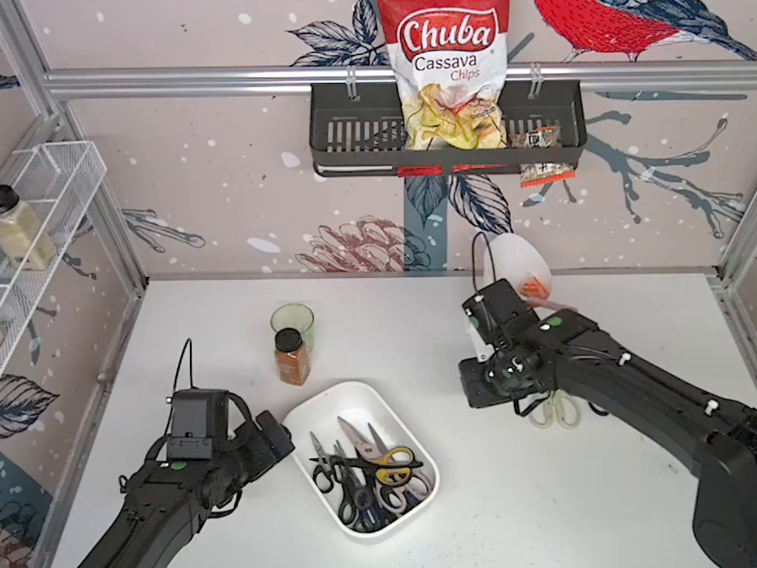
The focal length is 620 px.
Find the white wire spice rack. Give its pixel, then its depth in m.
(1, 271), 0.806 m
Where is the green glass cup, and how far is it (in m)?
(289, 316), 1.097 m
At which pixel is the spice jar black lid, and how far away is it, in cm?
(13, 222), 74.4 cm
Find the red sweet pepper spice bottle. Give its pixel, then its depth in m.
(292, 356), 1.017 m
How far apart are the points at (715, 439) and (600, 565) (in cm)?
43.7
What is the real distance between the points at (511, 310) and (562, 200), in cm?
53.4
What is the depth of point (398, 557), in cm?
89.4
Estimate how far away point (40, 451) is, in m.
0.989
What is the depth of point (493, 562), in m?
0.875
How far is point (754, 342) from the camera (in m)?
1.182
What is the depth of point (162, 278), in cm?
125.9
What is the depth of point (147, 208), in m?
1.168
